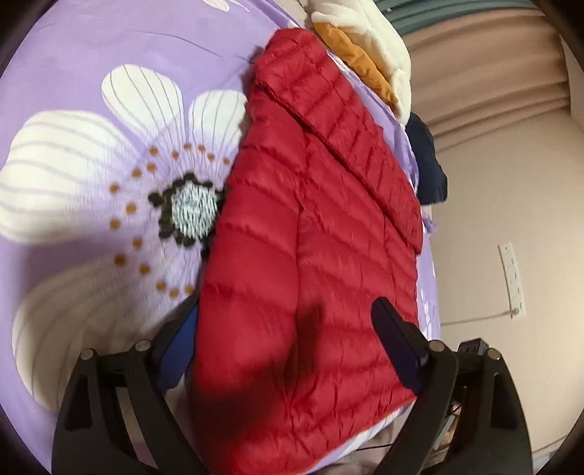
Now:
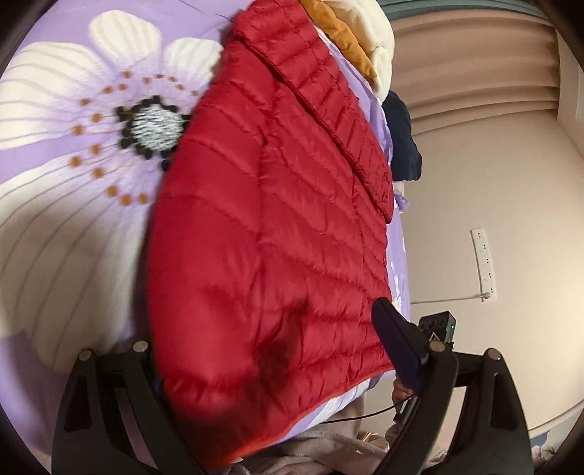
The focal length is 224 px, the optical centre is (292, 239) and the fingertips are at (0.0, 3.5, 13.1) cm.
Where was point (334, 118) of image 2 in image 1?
[364, 163]
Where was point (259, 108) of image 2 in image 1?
[293, 171]
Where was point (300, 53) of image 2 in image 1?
[325, 96]
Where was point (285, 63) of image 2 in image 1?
[312, 111]
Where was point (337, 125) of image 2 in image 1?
[367, 171]
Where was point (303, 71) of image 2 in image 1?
[329, 117]
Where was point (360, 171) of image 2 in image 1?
[390, 212]
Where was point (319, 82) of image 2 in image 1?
[346, 126]
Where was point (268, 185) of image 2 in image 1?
[306, 256]
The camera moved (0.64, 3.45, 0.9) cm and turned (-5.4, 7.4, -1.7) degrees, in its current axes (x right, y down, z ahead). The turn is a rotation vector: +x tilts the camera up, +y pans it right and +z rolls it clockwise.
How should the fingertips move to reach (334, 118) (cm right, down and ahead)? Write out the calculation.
Same point in image 1: (364, 163)
Lens distortion: too large to triangulate
Depth ~ 23.9 cm
Right of the camera ~ 5.2 cm
Down from the camera ~ -14.5 cm
From the fingertips = (right, down, depth) - fingertips = (5.2, -14.5, 23.9) - (0.0, 3.5, 13.1) = (5.2, -18.0, 10.8) cm
Between the fingers? no
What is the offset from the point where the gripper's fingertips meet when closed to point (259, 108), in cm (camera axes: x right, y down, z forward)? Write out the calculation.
Same point in image 1: (293, 171)
Lens distortion: too large to triangulate
Depth ~ 14.2 cm
Right of the camera ~ -2.4 cm
Down from the camera ~ -9.5 cm
From the fingertips = (right, down, depth) - fingertips = (-2.4, -9.5, 14.2) - (0.0, 3.5, 13.1) = (-2.4, -13.0, 1.1) cm
Between the fingers? no
